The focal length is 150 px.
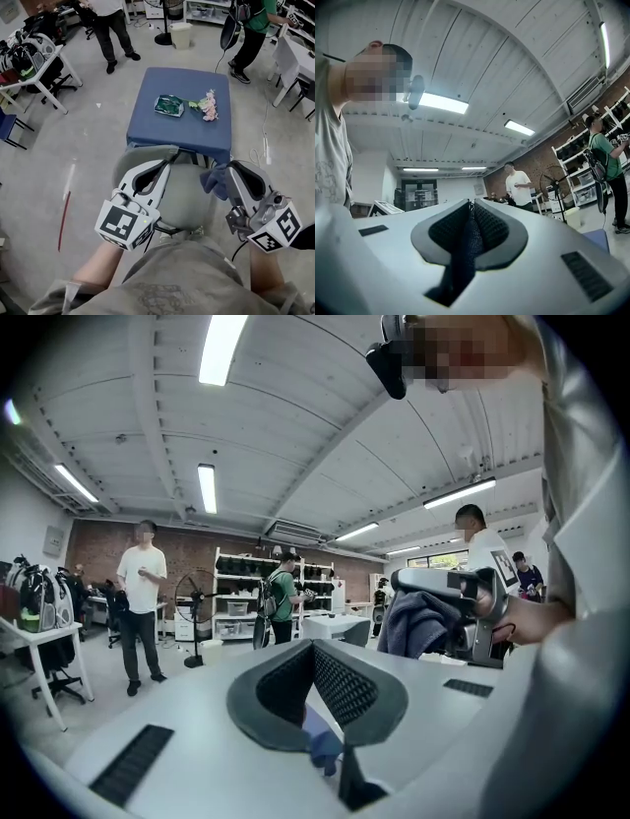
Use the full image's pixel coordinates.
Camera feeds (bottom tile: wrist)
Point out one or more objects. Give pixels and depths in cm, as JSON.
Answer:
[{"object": "cloth", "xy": [418, 623], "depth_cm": 14.7}]

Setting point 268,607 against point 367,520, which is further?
point 367,520

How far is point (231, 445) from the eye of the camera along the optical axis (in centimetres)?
141.9

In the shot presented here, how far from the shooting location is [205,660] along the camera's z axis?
164.5 cm

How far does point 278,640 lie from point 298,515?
9.148ft

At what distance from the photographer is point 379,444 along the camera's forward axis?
4.658 ft

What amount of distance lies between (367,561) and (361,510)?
3.50 metres

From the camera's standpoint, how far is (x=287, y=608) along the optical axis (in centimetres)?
168.9

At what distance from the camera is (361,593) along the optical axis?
5.72 metres

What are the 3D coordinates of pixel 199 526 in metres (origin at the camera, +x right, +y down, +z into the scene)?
(-2.768, -1.038, 3.107)

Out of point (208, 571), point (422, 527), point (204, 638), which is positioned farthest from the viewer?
point (422, 527)

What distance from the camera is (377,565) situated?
252.35 inches

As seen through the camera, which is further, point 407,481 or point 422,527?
point 422,527

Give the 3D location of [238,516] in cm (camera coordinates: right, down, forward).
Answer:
(-182.7, -127.6, 342.1)

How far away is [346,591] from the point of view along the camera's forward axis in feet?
17.40

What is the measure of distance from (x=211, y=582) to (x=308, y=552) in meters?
2.83

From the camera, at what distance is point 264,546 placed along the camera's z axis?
140.34 inches

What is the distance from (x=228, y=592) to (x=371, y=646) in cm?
332.5
